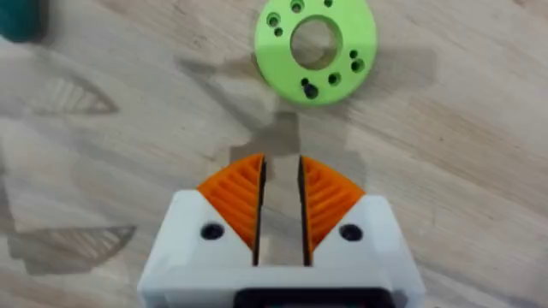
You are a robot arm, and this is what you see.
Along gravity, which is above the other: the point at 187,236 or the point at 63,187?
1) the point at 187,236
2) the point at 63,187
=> 1)
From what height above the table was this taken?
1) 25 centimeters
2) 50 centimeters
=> 1)
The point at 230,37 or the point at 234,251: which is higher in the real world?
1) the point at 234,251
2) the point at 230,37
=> 1)
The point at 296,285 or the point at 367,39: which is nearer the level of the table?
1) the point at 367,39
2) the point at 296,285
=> 1)
